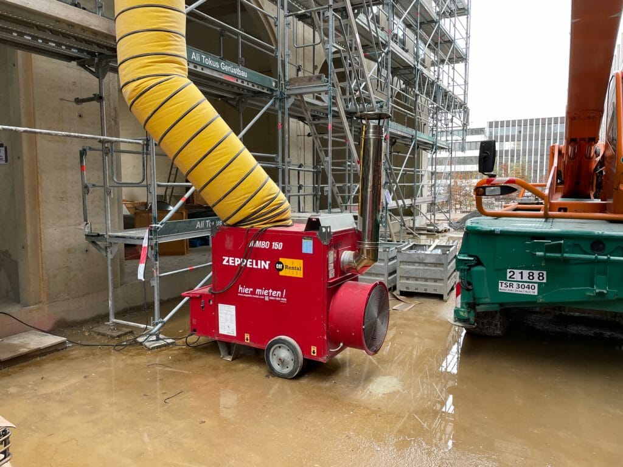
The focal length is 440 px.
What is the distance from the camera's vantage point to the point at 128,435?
321 centimetres

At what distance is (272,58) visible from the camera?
28.9 feet

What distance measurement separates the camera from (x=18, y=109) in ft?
16.7

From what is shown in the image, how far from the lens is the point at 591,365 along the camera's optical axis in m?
4.43

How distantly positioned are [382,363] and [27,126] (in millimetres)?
4863

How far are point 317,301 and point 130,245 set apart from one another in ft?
24.3

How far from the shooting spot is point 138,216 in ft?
28.4

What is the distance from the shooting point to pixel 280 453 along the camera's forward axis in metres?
2.97

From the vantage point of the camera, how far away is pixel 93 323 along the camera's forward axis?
229 inches

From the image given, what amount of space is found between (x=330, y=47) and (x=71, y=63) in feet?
12.0

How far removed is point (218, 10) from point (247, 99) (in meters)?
4.52

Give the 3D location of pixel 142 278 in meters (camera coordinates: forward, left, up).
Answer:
(4.90, 1.89, -0.50)

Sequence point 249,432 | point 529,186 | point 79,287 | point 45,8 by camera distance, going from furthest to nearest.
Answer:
point 79,287, point 529,186, point 45,8, point 249,432

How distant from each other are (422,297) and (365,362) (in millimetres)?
2884

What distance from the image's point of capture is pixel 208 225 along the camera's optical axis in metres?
5.81

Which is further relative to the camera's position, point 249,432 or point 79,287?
point 79,287

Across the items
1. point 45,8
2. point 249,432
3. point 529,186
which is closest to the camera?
point 249,432

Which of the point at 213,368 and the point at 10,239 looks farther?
the point at 10,239

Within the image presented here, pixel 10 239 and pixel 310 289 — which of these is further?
pixel 10 239

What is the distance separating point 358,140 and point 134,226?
6.24 metres

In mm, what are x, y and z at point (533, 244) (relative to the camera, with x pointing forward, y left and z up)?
(4051, -2057, -104)

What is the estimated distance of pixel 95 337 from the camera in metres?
5.28

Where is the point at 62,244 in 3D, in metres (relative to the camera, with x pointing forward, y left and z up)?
(5.55, 3.15, -0.13)
